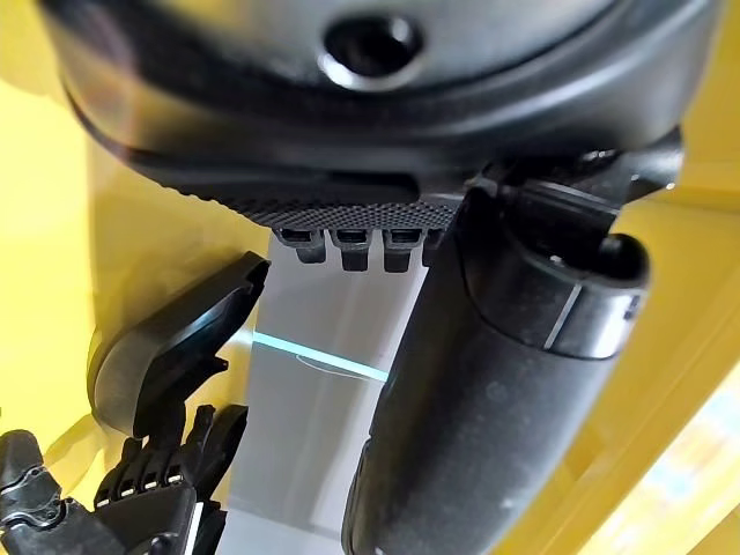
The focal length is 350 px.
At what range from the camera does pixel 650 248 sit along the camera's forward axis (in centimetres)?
19.2

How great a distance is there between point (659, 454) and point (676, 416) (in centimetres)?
2.3

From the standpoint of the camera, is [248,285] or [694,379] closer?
[694,379]

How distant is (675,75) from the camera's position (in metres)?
0.044

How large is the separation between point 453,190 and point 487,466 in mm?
58

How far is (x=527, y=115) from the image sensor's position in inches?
1.94

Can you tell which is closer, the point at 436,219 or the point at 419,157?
the point at 419,157

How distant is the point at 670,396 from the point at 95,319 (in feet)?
1.193

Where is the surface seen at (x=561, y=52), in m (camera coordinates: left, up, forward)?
(-0.022, 0.030, 0.044)

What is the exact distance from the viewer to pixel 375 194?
6.8 cm

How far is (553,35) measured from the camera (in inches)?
1.67

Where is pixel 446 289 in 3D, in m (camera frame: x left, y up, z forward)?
(-0.011, 0.000, 0.067)

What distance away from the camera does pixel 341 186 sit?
67 millimetres

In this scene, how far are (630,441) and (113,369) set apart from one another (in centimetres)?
37.5

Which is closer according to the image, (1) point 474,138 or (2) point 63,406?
(1) point 474,138

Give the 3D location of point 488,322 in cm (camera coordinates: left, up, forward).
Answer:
(-1.8, -0.6, 6.3)

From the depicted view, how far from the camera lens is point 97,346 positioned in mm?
276

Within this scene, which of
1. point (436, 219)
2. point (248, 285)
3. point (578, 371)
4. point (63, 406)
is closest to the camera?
point (578, 371)

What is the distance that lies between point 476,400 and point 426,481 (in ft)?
0.087

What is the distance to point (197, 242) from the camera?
358 millimetres

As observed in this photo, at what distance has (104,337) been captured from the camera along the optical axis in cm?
27.8

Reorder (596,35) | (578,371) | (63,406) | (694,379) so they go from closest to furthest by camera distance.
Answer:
(596,35)
(578,371)
(694,379)
(63,406)

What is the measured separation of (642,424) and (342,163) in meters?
0.202
